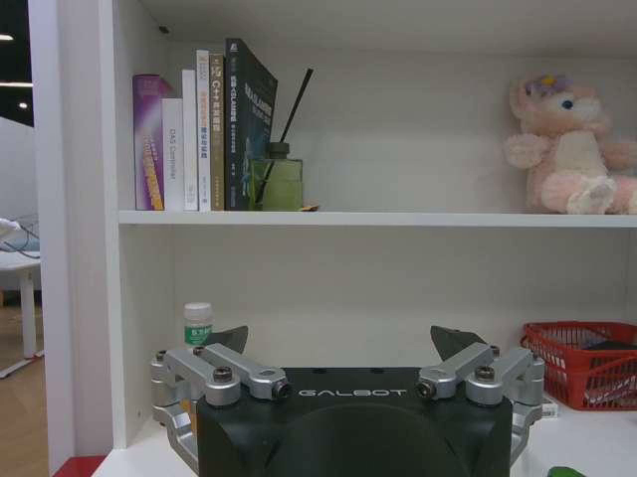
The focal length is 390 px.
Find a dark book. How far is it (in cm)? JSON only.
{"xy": [251, 84], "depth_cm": 63.5}
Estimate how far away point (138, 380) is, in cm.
60.6
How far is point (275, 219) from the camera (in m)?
0.517
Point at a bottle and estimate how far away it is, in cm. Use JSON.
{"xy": [197, 313], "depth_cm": 57.2}
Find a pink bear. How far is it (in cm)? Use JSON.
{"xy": [562, 149], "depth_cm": 69.9}
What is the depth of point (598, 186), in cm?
59.5
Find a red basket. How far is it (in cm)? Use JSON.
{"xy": [587, 380], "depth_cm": 66.7}
